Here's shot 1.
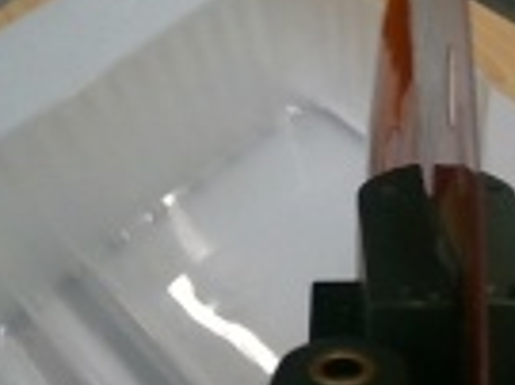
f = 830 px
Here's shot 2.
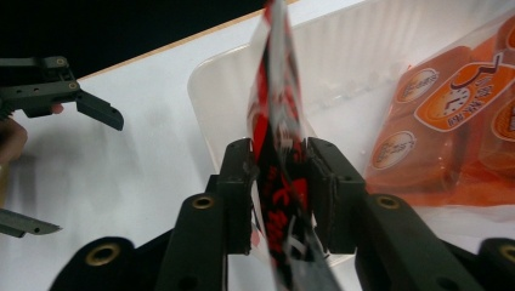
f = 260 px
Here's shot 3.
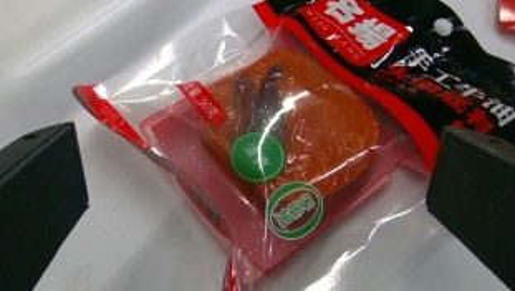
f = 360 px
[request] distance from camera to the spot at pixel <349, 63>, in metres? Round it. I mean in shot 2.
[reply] About 0.24 meters
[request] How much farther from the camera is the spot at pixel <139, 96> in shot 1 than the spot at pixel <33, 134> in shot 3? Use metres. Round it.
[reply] 0.31 meters
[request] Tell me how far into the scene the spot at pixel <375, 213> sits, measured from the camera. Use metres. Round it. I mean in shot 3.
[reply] About 0.13 meters
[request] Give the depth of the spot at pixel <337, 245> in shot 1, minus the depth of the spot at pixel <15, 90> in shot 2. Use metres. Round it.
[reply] 0.21 meters
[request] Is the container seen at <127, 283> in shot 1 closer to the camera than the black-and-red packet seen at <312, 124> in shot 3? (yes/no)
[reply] No
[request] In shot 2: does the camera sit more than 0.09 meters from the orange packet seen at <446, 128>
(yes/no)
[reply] Yes
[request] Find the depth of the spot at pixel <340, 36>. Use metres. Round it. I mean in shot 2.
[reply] About 0.21 meters
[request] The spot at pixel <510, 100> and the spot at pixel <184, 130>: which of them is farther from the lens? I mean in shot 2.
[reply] The spot at pixel <184, 130>
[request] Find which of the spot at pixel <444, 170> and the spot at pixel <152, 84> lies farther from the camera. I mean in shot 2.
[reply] The spot at pixel <152, 84>
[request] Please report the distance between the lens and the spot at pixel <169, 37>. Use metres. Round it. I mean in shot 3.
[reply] About 0.17 meters
